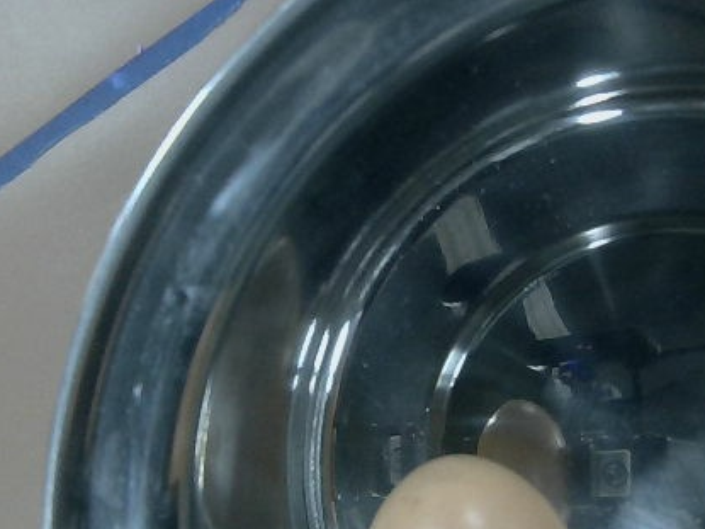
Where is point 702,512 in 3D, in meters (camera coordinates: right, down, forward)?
(0.095, 0.068, 0.205)

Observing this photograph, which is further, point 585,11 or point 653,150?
point 653,150

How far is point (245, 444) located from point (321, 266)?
0.142 ft

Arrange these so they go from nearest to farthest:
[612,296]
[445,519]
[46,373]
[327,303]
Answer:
[445,519], [327,303], [612,296], [46,373]

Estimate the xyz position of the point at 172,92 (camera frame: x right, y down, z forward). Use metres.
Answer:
(-0.062, -0.060, 0.282)

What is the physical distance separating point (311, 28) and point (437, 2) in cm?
2.4

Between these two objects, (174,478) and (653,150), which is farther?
(653,150)

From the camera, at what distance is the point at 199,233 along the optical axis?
143 millimetres

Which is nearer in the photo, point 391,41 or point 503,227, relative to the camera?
point 391,41

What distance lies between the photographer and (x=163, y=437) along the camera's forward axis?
0.489 feet

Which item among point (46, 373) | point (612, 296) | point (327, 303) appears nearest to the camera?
point (327, 303)

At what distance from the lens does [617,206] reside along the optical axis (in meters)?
0.203

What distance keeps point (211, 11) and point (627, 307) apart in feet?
0.568

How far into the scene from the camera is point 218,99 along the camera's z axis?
5.30 inches

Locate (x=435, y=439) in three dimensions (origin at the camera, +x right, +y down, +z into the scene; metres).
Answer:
(0.023, 0.048, 0.214)

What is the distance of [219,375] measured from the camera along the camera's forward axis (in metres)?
0.160

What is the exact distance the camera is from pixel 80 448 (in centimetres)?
14.1

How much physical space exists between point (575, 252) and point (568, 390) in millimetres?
39

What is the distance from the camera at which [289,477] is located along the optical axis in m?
0.192

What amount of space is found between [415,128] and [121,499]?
3.66 inches

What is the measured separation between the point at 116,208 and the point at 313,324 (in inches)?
4.92

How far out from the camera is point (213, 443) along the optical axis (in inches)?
6.43

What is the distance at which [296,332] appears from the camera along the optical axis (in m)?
0.183
